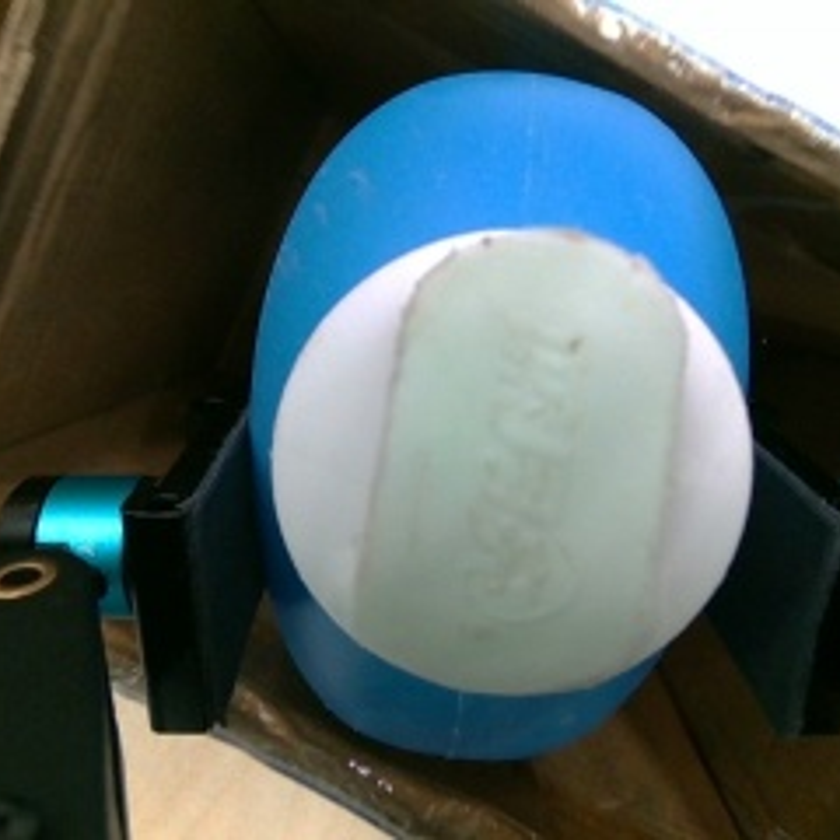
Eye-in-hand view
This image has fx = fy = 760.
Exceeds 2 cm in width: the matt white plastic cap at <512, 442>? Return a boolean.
true
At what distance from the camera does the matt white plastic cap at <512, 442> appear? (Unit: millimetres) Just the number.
64
